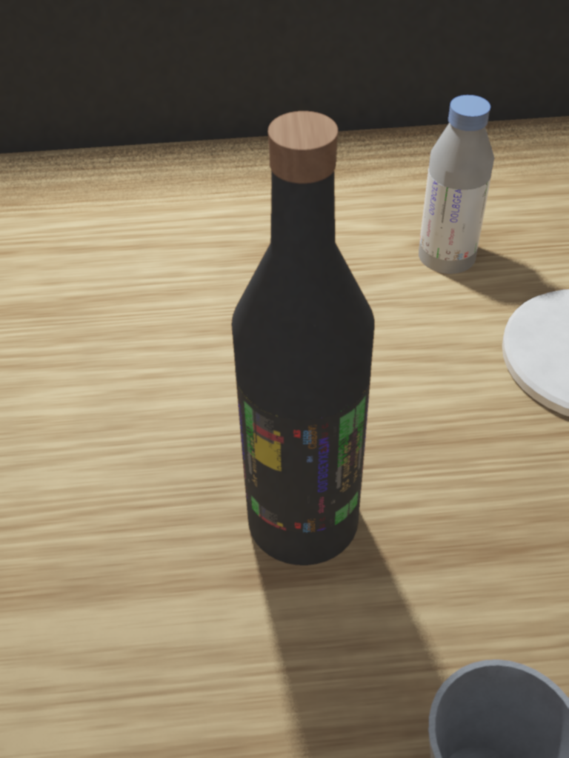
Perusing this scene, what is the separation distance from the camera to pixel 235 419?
26.16 inches

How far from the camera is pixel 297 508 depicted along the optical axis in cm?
53.1

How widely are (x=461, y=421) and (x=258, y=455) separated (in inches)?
8.30

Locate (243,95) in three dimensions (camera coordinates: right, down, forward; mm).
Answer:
(-41, -284, 885)

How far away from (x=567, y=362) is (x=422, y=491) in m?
0.164

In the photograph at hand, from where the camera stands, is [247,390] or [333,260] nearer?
[333,260]

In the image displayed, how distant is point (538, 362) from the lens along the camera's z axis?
2.230 feet

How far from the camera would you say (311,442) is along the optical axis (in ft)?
1.585

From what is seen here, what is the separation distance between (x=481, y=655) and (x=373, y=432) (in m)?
0.182

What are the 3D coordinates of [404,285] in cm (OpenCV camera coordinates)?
(10.4, -8.1, 76.2)

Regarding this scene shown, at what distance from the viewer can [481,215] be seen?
2.413 ft

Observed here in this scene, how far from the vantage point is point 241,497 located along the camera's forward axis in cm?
61.7

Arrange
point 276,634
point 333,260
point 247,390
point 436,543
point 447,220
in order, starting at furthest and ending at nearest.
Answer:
point 447,220 > point 436,543 > point 276,634 > point 247,390 > point 333,260

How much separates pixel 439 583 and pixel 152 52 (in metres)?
0.567

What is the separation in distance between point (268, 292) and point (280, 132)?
0.269ft

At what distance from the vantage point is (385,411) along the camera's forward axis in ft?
2.190

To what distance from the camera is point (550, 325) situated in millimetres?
707

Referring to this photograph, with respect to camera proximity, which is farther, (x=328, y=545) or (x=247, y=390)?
(x=328, y=545)

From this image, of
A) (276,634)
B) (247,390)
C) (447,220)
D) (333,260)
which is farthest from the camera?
(447,220)

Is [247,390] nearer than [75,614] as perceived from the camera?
Yes

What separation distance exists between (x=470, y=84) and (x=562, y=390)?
39.1 cm

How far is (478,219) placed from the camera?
0.736 meters

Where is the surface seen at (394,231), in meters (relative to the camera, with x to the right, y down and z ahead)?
(0.101, -0.136, 0.812)
